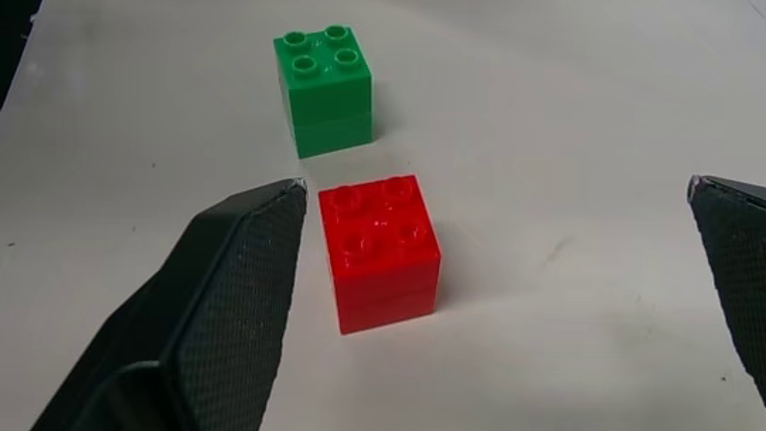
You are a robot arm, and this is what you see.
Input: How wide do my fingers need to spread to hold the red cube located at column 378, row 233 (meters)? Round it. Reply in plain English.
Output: Measured across, the red cube located at column 378, row 233 comes to 0.03 meters.
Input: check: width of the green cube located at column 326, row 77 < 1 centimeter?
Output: No.
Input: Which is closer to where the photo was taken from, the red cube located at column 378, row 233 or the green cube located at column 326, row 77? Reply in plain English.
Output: Out of the red cube located at column 378, row 233 and the green cube located at column 326, row 77, closest to the camera is the red cube.
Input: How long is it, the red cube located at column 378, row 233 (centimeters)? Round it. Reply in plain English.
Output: Physically, the red cube located at column 378, row 233 is about 4 centimeters in length.
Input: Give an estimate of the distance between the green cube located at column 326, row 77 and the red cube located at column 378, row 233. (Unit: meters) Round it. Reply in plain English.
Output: Straight-line distance, the green cube located at column 326, row 77 to the red cube located at column 378, row 233: 0.06 meters.
